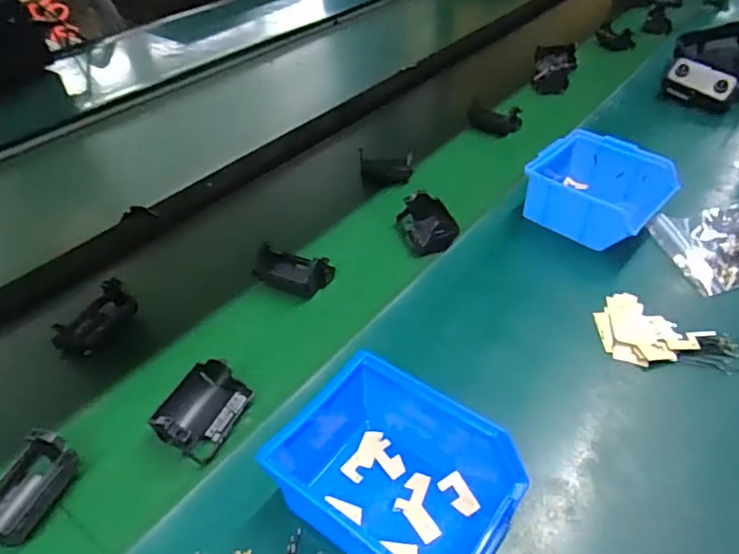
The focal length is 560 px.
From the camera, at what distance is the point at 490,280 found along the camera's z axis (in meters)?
0.559

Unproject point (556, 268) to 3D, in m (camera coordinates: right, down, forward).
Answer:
(0.195, -0.009, 0.570)

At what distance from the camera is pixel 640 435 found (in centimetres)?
42.8

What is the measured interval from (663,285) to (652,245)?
0.178ft

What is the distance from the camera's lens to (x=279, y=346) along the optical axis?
0.522 meters

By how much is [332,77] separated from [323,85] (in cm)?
3.2

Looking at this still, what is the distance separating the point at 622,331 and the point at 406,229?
10.02 inches

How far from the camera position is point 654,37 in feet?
3.248

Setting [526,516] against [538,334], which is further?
[538,334]

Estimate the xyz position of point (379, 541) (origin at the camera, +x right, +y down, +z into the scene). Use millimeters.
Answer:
(7, 173, 364)

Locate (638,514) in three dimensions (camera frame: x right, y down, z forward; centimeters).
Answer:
(18.8, 16.6, 37.9)

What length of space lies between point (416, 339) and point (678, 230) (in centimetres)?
30.7

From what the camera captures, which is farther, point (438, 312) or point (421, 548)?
point (438, 312)

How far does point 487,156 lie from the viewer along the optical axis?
2.612 feet

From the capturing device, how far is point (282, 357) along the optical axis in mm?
512

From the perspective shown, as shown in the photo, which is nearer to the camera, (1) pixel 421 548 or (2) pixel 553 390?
(1) pixel 421 548

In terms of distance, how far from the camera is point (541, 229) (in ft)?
2.039

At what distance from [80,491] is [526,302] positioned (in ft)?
1.332

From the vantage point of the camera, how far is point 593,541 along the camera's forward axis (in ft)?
1.180

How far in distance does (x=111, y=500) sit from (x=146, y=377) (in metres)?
0.120

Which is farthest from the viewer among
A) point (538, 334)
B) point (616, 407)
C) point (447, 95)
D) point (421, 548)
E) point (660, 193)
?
point (447, 95)

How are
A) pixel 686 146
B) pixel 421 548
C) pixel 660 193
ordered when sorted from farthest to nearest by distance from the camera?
pixel 686 146 > pixel 660 193 > pixel 421 548

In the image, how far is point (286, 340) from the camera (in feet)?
1.728
